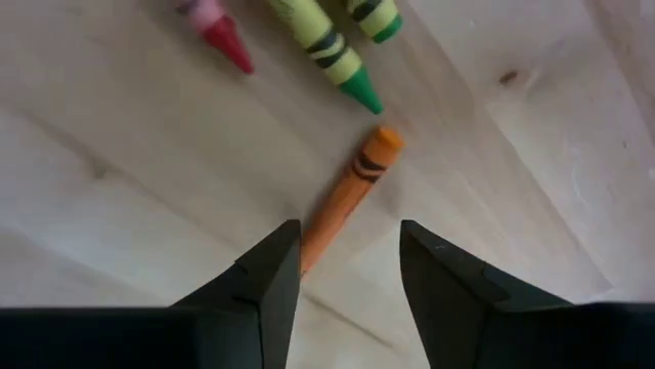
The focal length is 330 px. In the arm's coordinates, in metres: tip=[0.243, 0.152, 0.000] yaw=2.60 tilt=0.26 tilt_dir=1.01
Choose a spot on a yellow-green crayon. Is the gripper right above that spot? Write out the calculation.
Yellow-green crayon: pixel (338, 57)
Going straight down, the gripper lands at: (356, 224)
Gap right in the picture ≈ -0.008 m
Gap up in the picture ≈ 0.057 m
Picture right, in the arm's axes = (cos(yaw), sin(yaw)) = (cos(2.60), sin(2.60)) = (-0.857, 0.516)
Picture up, in the arm's axes = (-sin(yaw), cos(yaw)) = (-0.516, -0.857)
Move = gap right * picture right + gap up * picture up = -0.008 * (-0.857, 0.516) + 0.057 * (-0.516, -0.857) = (-0.023, -0.053) m
Target = tip + move = (0.243, 0.152) + (-0.023, -0.053) = (0.220, 0.099) m
Distance to move = sqrt((-0.023)^2 + (-0.053)^2) = 0.058 m
Lined up (within 0.02 m)? 0.058 >= 0.02, so no
